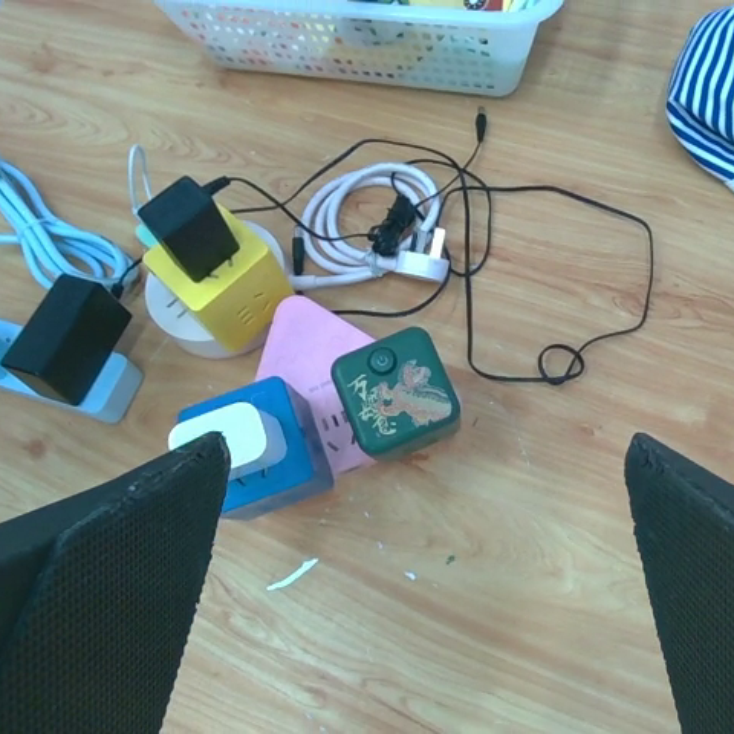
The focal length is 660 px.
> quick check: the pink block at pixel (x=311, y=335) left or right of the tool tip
left
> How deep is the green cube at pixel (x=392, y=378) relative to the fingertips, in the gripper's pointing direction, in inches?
5.3 in
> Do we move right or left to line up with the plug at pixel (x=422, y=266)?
left
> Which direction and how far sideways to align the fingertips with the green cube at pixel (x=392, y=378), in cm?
2.5 cm to the left
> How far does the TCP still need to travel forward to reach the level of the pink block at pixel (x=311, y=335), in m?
0.199 m
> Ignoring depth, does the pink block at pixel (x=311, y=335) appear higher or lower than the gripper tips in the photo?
higher
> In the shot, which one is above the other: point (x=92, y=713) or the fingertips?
the fingertips
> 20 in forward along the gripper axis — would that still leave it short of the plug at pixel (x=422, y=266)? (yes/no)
no
